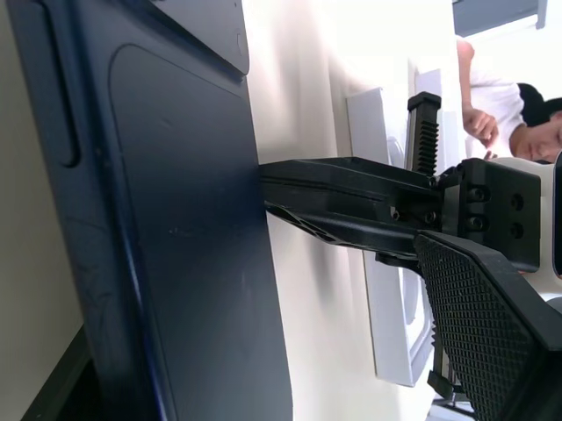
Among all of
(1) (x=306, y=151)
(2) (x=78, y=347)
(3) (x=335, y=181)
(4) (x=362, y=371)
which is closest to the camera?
(2) (x=78, y=347)

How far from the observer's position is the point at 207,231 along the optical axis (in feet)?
0.246

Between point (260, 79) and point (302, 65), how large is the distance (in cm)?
3.7

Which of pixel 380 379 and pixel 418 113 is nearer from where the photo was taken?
pixel 418 113

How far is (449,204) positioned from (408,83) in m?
0.214

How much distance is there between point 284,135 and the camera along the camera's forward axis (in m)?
0.139

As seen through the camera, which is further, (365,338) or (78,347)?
(365,338)

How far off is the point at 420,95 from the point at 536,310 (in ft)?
0.411

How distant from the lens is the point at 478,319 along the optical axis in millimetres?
70

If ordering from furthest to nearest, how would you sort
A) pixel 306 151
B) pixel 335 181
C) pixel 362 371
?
pixel 362 371 → pixel 306 151 → pixel 335 181

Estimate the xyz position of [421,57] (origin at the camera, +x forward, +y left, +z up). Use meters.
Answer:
(0.349, -0.142, 0.161)

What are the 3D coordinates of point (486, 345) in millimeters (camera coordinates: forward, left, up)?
(68, -40, -25)

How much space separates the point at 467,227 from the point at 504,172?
24mm

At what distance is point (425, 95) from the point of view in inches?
6.31

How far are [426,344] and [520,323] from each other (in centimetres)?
25.3

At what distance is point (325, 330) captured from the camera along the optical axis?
163mm

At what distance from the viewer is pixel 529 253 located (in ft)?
0.389

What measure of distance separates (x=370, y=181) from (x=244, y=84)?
5.3cm

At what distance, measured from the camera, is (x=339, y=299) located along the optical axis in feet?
0.580

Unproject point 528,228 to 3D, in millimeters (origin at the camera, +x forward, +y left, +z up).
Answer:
(119, -85, -4)

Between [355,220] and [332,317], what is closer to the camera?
[355,220]

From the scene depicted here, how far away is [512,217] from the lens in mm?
119

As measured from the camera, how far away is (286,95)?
14.3 cm
